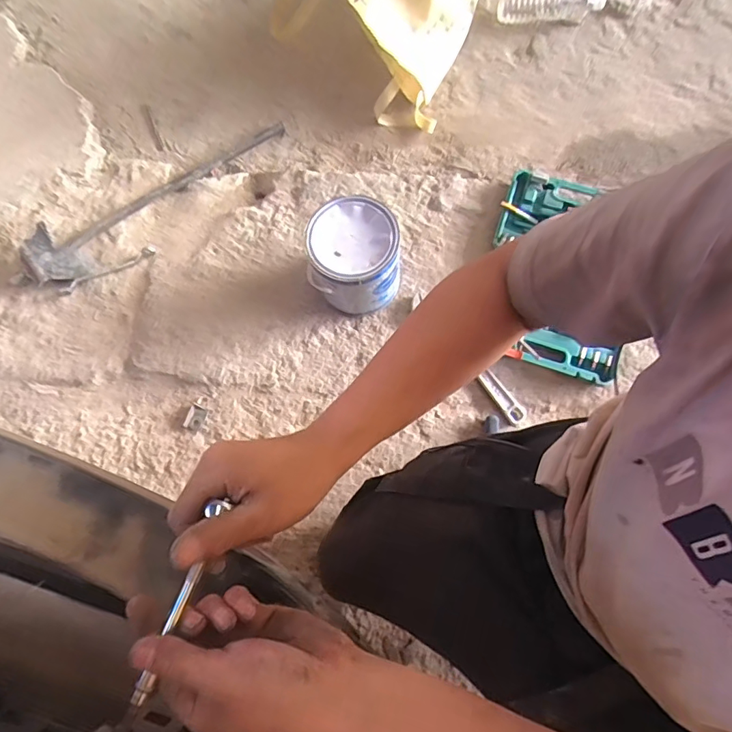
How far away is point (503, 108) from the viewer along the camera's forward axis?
1044mm

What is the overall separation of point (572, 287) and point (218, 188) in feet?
2.869

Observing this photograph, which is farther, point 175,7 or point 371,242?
point 175,7

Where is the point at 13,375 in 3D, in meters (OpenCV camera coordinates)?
(-0.653, 0.017, 0.900)

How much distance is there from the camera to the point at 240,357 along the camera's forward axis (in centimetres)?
89.7

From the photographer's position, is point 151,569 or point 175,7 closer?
point 151,569

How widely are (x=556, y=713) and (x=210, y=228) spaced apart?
3.115 ft

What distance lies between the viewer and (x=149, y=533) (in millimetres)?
382

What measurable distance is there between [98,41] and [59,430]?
88.6 centimetres

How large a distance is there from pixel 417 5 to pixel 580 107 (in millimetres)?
411

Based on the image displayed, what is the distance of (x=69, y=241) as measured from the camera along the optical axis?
957 mm

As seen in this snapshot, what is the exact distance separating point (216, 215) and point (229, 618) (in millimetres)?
870

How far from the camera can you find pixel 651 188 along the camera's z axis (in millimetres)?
269

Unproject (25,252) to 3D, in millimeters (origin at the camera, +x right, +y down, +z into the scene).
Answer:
(-657, -220, 937)

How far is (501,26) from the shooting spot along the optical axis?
42.19 inches

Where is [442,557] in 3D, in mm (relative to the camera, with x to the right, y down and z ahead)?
(91, 227, 576)

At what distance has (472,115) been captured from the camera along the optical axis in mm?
1052

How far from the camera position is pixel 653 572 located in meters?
0.347

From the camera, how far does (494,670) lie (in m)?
0.527

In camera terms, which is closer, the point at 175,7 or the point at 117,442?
the point at 117,442

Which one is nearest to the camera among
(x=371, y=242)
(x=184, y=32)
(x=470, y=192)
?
(x=371, y=242)

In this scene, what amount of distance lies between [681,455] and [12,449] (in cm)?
49.9

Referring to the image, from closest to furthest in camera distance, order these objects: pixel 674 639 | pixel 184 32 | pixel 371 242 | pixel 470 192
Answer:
pixel 674 639 < pixel 371 242 < pixel 470 192 < pixel 184 32
